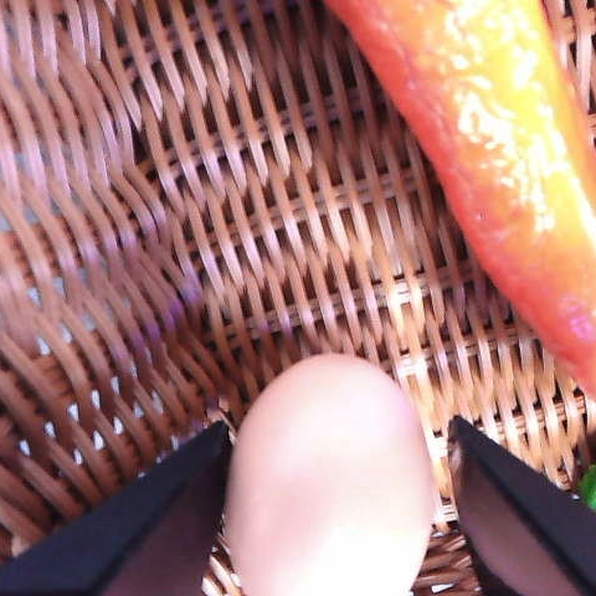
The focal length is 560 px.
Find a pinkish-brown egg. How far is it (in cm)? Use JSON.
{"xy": [328, 508], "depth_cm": 9.7}
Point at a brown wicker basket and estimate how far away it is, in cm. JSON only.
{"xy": [190, 201], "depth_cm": 13.1}
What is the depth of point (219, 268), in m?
0.134
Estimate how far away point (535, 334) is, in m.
0.141
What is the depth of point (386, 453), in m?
0.104
